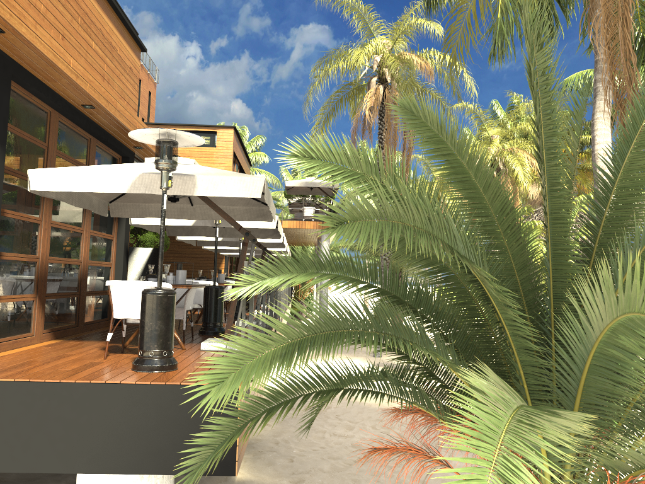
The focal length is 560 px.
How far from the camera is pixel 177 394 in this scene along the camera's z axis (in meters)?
4.43

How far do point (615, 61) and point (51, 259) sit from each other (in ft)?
22.2

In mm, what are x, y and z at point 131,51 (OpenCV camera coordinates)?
(-3204, -3015, 9362)

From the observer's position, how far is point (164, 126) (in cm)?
2302

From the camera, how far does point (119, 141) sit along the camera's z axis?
29.4 feet

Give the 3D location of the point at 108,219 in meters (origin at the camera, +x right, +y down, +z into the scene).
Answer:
(-3.44, -0.19, 8.99)

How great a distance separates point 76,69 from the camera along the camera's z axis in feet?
20.6

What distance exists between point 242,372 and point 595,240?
2656 mm

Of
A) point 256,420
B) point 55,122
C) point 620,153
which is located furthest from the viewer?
point 55,122

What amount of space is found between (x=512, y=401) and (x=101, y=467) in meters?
3.25

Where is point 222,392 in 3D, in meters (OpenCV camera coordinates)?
(-0.54, 0.87, 3.03)

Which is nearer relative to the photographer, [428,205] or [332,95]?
[428,205]

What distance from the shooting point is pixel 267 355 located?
321 cm

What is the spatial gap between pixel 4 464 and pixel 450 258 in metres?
3.79

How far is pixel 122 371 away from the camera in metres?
4.89

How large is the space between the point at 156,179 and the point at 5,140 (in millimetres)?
1514

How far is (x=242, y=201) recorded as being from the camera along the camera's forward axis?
7.89 m

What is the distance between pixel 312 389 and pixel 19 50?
4.31 m

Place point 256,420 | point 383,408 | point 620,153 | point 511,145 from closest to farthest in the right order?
point 256,420, point 620,153, point 383,408, point 511,145

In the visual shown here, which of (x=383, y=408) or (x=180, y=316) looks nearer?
(x=180, y=316)

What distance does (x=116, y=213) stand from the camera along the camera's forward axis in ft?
26.2

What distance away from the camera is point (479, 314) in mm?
4687

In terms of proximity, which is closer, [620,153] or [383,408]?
[620,153]
